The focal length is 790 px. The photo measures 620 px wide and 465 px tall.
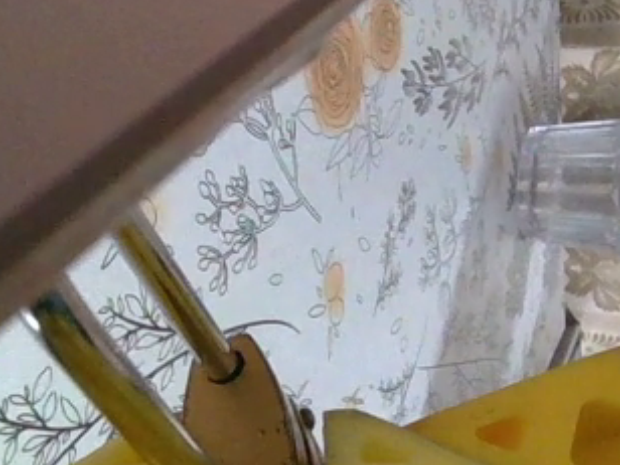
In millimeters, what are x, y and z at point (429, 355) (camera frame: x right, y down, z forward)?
(49, 50, 329)

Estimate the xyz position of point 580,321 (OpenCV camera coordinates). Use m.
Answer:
(0.219, 0.071, 0.655)

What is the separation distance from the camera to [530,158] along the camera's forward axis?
0.444m

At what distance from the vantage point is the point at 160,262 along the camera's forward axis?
8.1cm

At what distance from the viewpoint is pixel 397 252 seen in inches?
11.38

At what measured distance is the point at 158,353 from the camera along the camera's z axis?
0.555ft

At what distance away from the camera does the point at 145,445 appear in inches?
2.54

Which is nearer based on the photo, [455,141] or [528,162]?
[455,141]

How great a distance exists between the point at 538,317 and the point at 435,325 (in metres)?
0.213

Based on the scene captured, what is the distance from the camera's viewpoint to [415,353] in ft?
1.028

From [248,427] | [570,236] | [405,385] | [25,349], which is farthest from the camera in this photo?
[570,236]

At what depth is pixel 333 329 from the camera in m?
0.246

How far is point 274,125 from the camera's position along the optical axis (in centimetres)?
20.5

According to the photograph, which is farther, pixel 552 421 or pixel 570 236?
pixel 570 236

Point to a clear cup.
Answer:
(606, 188)

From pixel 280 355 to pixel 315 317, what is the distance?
21 mm

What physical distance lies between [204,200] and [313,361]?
76 mm

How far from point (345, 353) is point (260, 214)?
0.072 metres
